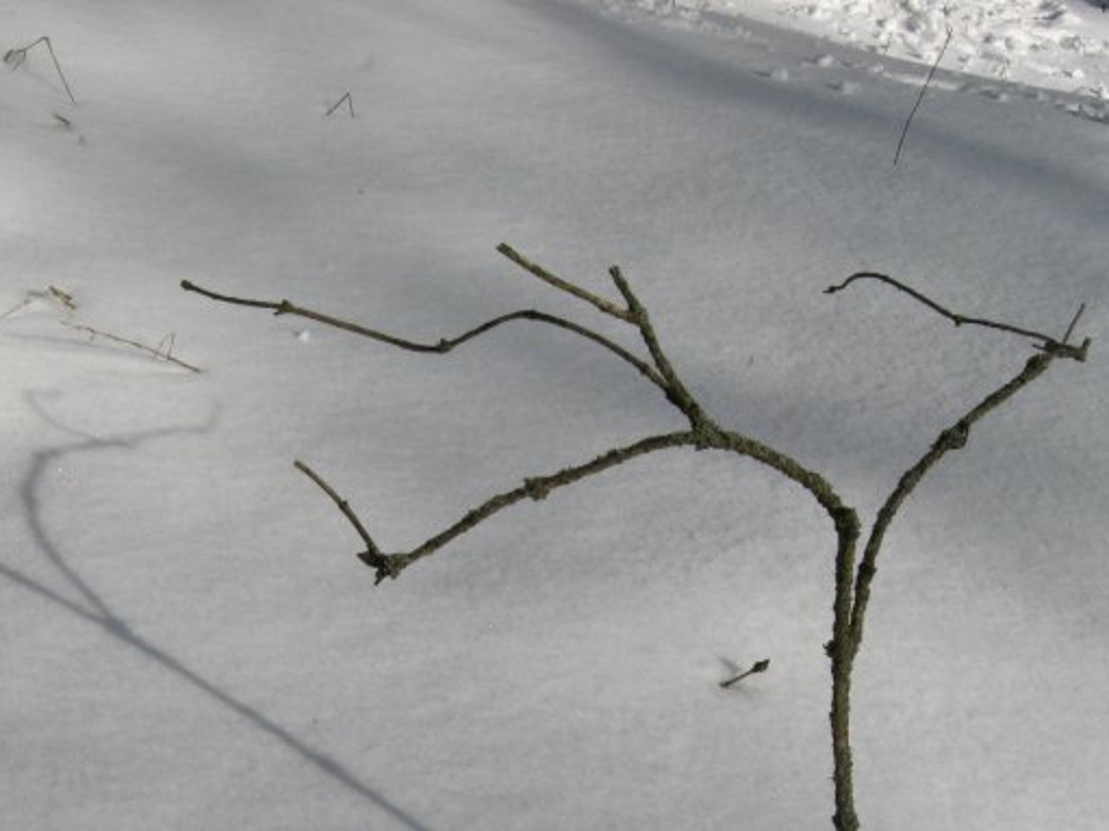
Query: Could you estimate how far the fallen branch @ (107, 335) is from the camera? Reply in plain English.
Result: Looks like 1.73 m.
